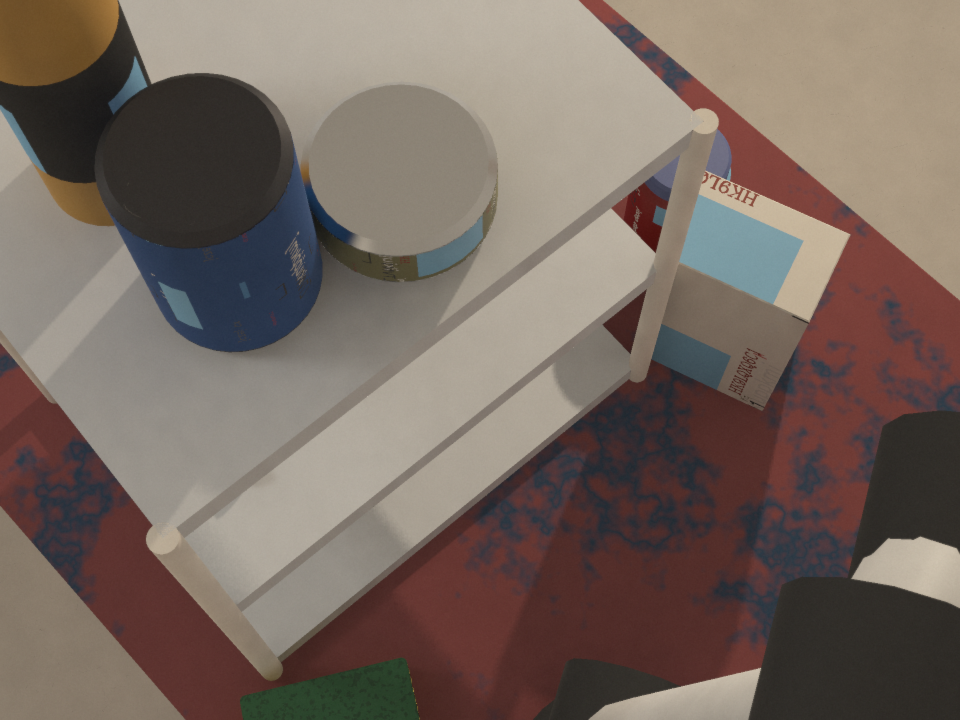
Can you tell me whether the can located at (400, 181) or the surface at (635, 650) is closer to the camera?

can located at (400, 181)

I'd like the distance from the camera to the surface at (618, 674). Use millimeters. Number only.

744

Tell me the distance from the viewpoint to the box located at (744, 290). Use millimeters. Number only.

818

